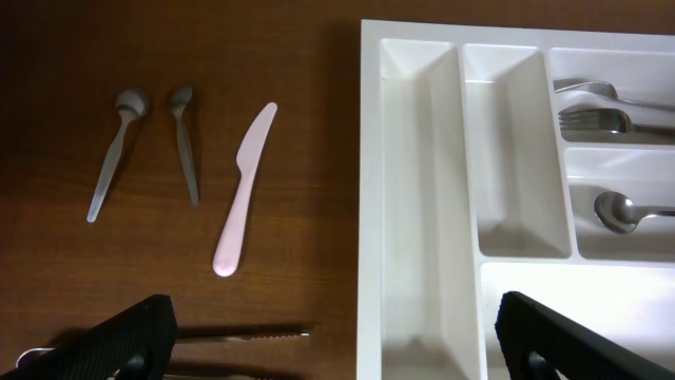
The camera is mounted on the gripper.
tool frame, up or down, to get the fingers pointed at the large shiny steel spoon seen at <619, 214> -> Down.
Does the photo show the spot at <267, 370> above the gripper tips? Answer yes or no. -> No.
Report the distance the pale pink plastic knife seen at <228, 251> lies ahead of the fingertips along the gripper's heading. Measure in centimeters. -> 17.8cm.
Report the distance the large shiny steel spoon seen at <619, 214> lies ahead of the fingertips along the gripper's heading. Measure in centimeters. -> 21.2cm.
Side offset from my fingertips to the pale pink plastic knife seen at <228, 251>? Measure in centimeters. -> Left by 9.7cm.
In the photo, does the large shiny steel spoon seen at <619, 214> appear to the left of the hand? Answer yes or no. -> No.
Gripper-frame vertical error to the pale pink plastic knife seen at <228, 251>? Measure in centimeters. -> Down by 11.0cm.
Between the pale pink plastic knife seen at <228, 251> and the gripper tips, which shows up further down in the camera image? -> The gripper tips.
